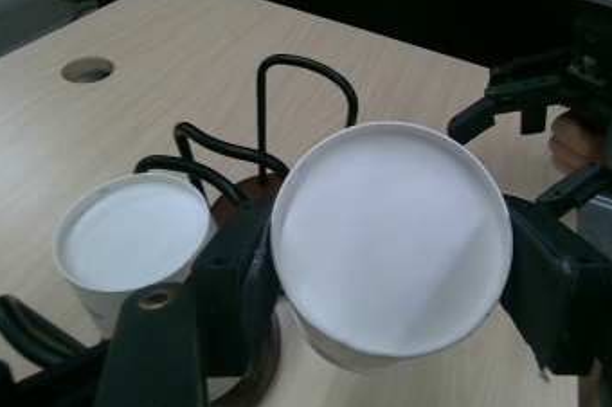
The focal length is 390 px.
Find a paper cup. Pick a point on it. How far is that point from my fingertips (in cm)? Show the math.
Where the fingertips would meet: pixel (381, 224), depth ~ 11.4 cm
Paper cup: pixel (391, 227), depth ~ 8.4 cm
Forward = object depth - fingertip depth = 8.4 - 11.4 = -3.0 cm
Right of the fingertips ~ 0.0 cm
Down from the fingertips ~ -0.1 cm
Total distance = sqrt(forward**2 + right**2 + down**2) = sqrt((-3.0)**2 + 0.0**2 + (-0.1)**2) = 3.0 cm
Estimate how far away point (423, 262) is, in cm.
8.2
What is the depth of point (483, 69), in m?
0.502
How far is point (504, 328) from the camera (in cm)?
27.9
